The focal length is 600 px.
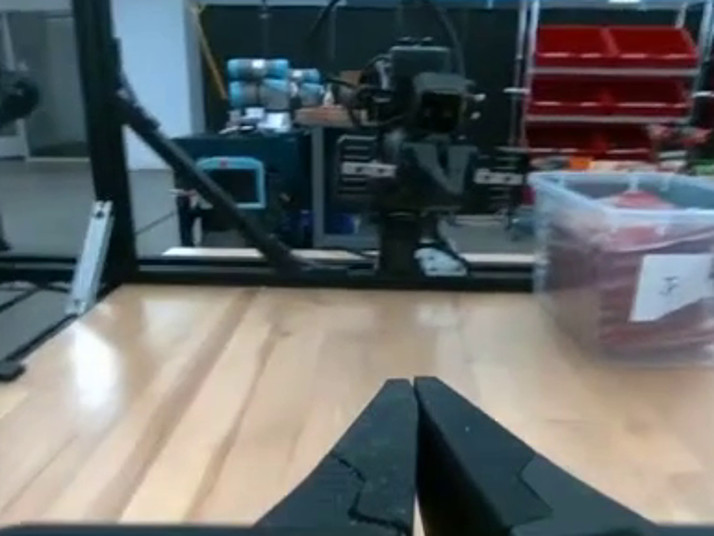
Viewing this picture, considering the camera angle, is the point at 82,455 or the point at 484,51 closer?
the point at 82,455

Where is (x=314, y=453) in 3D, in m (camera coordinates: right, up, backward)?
(-0.030, -0.129, -0.411)

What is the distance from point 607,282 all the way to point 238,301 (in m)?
0.407

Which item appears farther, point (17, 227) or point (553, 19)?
point (553, 19)

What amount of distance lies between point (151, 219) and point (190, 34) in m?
1.619

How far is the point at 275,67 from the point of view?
271.6 cm

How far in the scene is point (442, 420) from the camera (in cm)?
8.5

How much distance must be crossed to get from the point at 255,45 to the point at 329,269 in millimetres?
4204

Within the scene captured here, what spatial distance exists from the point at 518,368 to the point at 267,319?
27.2 cm

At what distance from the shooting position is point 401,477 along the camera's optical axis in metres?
0.067

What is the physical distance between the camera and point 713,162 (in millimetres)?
3207

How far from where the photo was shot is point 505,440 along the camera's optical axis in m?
0.077

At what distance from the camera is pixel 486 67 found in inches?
176.92

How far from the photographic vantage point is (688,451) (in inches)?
16.41

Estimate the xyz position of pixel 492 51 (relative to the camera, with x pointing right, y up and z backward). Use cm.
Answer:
(98.8, 158.2, -447.4)

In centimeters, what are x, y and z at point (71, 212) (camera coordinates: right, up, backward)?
(-209.1, 40.4, -436.8)

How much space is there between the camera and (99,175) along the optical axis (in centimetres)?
72.9

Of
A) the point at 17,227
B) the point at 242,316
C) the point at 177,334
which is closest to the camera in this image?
the point at 177,334

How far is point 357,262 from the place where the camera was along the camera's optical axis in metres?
0.802

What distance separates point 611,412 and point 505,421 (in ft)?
0.290

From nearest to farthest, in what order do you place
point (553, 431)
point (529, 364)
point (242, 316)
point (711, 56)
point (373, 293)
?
point (553, 431) → point (529, 364) → point (242, 316) → point (373, 293) → point (711, 56)

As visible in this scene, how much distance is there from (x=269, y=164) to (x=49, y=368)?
7.481ft

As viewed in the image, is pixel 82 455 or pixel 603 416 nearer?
pixel 82 455
